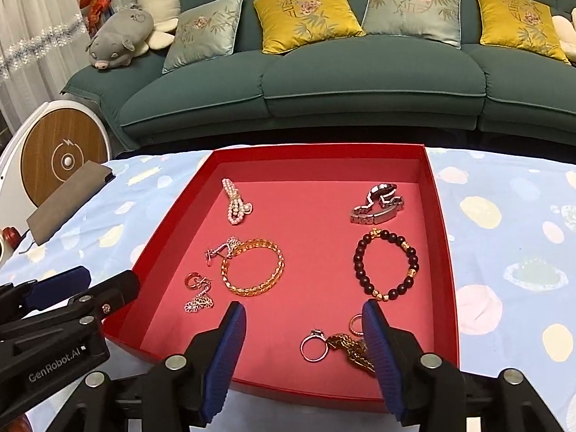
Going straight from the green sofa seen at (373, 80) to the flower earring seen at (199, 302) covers 0.771 m.
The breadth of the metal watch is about 0.033 m.
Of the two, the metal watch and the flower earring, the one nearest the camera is the flower earring.
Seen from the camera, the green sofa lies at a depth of 0.745 m.
